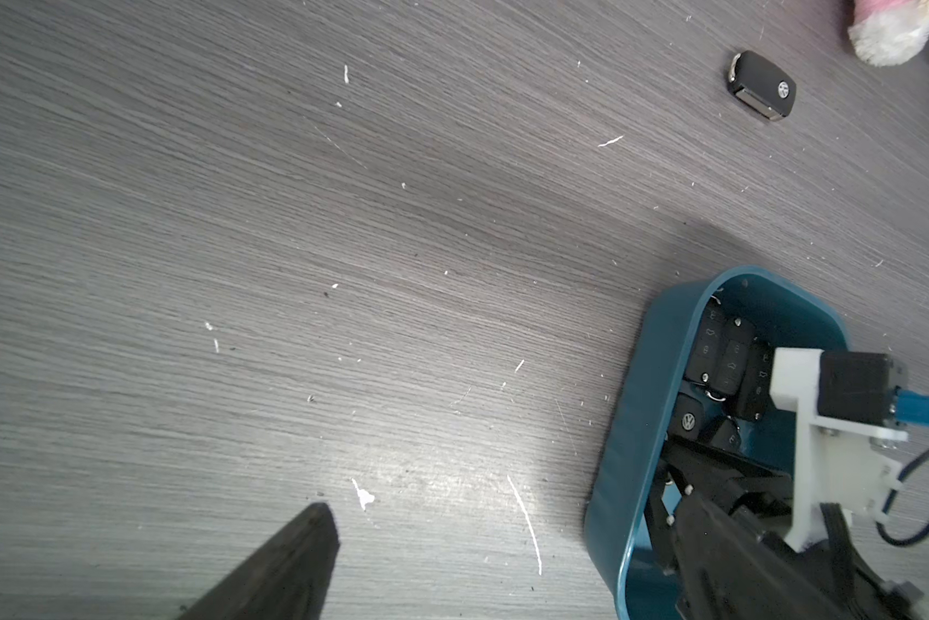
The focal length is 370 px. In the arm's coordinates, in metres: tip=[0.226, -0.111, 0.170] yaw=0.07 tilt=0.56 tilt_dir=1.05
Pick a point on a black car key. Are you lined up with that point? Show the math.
Black car key: at (709, 343)
Spot straight below the gripper: (422, 397)
Offset right in the image ~ 0.220 m
Offset up in the image ~ 0.029 m
Image right, in the arm's axes = (cos(yaw), sin(yaw)) = (cos(0.07), sin(0.07)) = (0.998, 0.070)
Image up, in the arm's axes = (-sin(yaw), cos(yaw)) = (-0.070, 0.998)
Move = offset right * image right + offset up * image up = 0.220 * (0.998, 0.070) + 0.029 * (-0.070, 0.998) = (0.218, 0.044) m
Goal = tip + move = (0.226, -0.111) + (0.218, 0.044) = (0.444, -0.067) m
Distance to move = sqrt(0.218**2 + 0.044**2) = 0.222 m
Lined up (within 0.02 m)? 0.222 >= 0.02, so no
